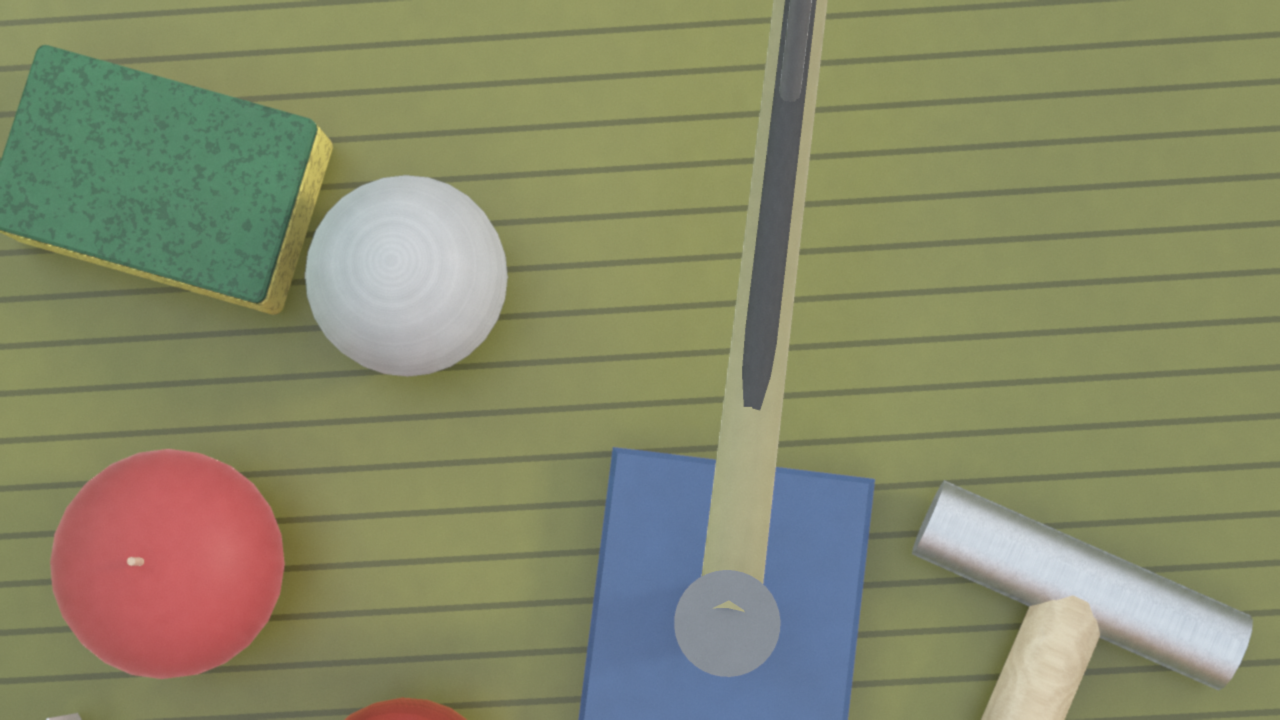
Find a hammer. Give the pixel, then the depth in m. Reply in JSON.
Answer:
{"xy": [1074, 605], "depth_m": 0.700}

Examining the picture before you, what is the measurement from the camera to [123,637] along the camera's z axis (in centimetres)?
67.4

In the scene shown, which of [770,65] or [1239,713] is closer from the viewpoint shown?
[770,65]

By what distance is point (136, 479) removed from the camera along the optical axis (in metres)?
0.68

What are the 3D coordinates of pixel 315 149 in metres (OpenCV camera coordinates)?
(-0.110, -0.072, 0.727)

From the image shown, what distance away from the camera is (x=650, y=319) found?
2.431 feet

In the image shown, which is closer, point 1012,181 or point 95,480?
point 95,480

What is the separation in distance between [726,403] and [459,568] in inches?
10.71

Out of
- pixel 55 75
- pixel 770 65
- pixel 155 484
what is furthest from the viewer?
pixel 55 75

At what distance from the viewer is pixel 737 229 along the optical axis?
0.74m

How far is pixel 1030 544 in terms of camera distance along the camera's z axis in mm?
702

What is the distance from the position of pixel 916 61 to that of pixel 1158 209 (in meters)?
0.10

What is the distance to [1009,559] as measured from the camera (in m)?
0.70

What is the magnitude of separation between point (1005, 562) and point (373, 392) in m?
0.22

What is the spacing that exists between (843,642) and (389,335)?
0.18m

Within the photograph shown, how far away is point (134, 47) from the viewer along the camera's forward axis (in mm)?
759

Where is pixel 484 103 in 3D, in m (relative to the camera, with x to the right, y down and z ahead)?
(-0.055, -0.090, 0.752)

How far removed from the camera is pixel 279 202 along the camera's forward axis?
716 millimetres
